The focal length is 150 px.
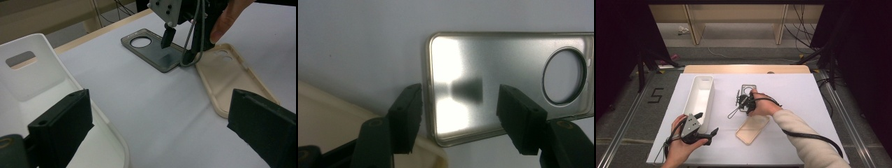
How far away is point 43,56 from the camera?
0.864 ft

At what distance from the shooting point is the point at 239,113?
8.6 cm

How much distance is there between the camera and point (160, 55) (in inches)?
12.74

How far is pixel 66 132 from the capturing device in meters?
0.07

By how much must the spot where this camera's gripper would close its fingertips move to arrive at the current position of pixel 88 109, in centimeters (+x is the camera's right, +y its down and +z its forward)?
(-4.3, 0.7, -2.8)

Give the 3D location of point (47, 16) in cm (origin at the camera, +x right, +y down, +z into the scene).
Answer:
(-91.2, -61.2, 135.8)

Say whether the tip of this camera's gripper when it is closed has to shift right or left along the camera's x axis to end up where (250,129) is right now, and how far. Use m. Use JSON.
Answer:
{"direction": "right", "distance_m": 0.045}

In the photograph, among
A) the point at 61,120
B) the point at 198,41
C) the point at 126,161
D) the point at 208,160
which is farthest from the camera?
the point at 198,41

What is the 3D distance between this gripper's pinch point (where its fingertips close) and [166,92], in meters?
0.14

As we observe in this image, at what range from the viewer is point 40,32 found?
139.3 cm

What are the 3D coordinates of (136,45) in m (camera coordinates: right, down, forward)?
(-0.028, -0.096, 0.374)

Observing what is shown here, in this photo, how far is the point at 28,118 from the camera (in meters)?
0.24

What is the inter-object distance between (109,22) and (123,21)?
1.85 metres

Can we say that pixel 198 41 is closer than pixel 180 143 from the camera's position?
No

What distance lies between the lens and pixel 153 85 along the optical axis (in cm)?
26.4

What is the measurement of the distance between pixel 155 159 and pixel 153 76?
0.15m

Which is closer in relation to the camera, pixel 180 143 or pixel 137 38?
pixel 180 143

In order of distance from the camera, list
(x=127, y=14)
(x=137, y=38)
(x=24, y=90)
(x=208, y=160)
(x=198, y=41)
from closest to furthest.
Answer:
(x=208, y=160) → (x=198, y=41) → (x=24, y=90) → (x=137, y=38) → (x=127, y=14)

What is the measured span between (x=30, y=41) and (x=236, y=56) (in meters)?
0.37

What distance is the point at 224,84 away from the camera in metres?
0.24

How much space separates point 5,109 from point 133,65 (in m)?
0.23

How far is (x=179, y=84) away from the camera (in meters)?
0.26

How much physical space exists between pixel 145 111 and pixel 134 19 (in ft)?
1.42

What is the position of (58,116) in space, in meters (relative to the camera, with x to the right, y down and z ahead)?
(-0.037, 0.013, 0.062)

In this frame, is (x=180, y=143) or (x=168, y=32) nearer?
(x=180, y=143)

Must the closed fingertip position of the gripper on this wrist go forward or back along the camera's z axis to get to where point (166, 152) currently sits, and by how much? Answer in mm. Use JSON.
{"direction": "forward", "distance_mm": 64}

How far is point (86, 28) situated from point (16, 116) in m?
2.09
